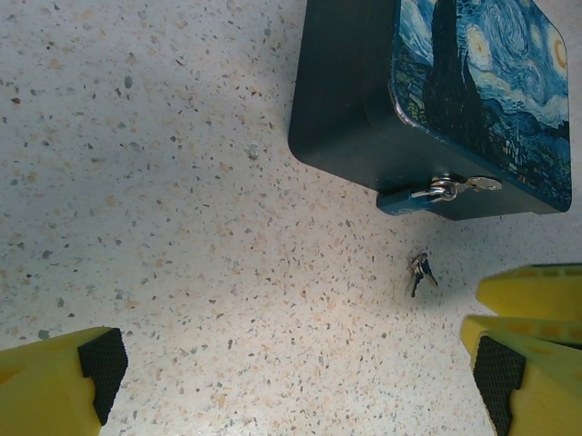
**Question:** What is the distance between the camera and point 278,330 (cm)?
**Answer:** 17.9 cm.

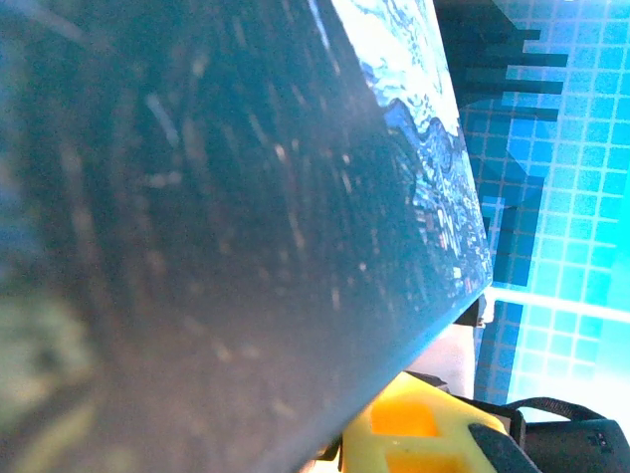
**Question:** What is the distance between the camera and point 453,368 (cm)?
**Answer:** 18.7 cm.

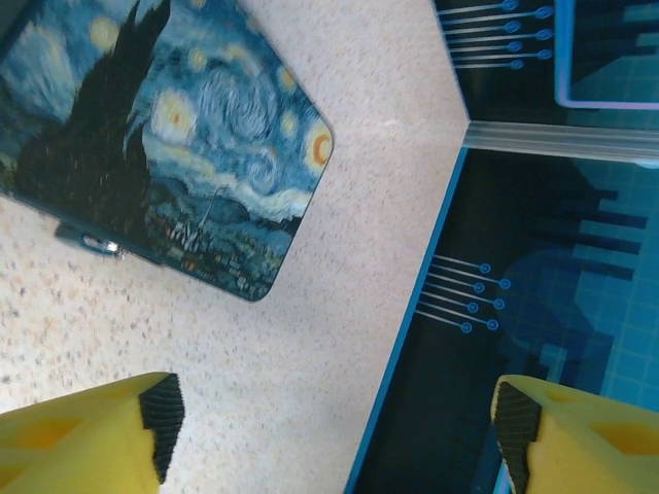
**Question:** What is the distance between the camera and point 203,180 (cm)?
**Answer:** 19.7 cm.

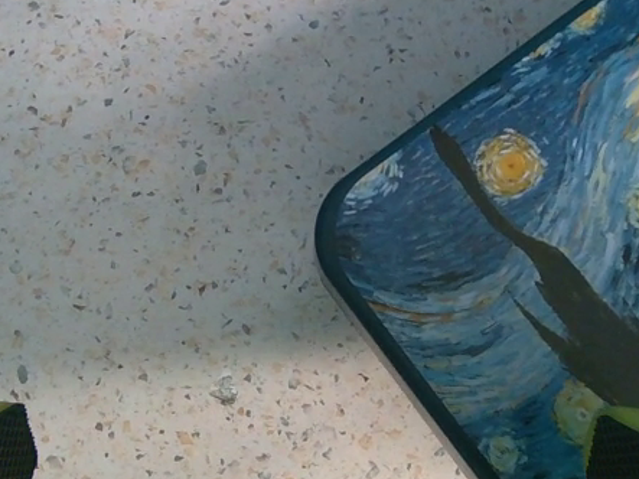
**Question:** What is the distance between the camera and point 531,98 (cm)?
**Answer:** 10.9 cm.

